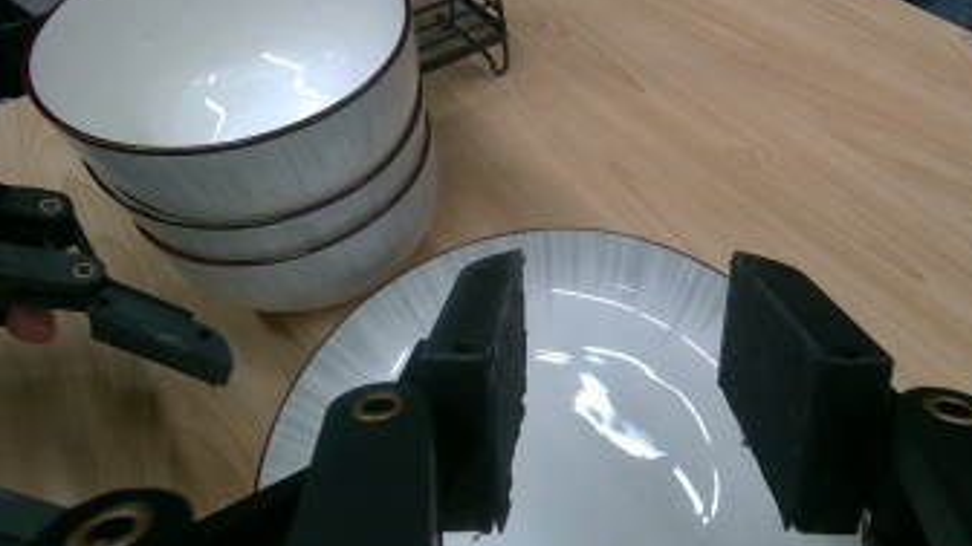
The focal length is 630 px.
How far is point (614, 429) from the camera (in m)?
0.222
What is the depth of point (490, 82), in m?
0.369
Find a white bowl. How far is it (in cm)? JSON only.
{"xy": [221, 73], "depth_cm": 24.0}
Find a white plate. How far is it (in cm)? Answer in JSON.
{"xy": [643, 541], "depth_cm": 19.8}
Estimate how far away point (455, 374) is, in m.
0.073
